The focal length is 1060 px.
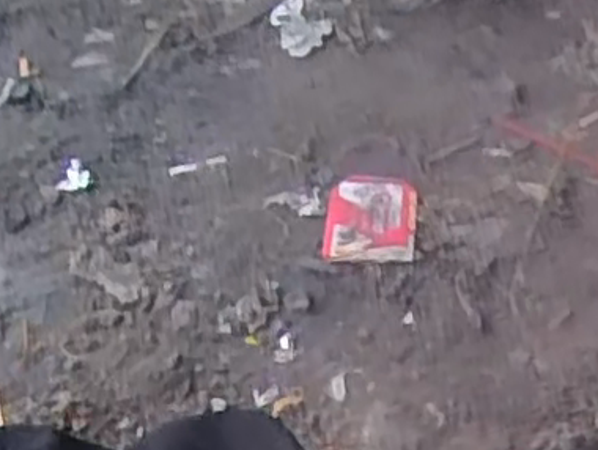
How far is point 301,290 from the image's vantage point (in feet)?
2.81

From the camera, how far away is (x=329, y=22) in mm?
1146

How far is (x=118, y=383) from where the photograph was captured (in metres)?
0.80

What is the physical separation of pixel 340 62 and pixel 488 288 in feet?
1.09

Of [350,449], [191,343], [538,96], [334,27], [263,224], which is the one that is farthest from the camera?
[334,27]

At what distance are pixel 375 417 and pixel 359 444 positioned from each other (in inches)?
1.06

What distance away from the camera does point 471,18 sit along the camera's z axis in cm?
111.9

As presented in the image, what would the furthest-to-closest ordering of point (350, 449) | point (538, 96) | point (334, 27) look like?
point (334, 27) > point (538, 96) > point (350, 449)

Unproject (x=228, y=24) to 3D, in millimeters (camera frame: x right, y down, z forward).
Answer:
(-82, -236, 1254)

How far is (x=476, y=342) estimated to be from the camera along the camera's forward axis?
32.39 inches

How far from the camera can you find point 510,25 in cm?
110.2

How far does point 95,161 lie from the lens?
1027 millimetres

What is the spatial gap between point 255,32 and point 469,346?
52.1cm

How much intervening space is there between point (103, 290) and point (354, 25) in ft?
1.38

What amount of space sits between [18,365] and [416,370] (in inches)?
12.10

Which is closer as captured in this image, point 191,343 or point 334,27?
point 191,343

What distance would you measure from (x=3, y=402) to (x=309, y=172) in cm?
33.2

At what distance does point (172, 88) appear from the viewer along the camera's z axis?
1105mm

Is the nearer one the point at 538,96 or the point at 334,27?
the point at 538,96

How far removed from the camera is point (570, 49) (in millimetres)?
1062

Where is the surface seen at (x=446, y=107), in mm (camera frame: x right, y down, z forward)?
(142, -113, 1016)

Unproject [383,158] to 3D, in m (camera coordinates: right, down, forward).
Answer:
(0.079, -0.062, 0.985)

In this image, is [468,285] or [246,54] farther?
[246,54]
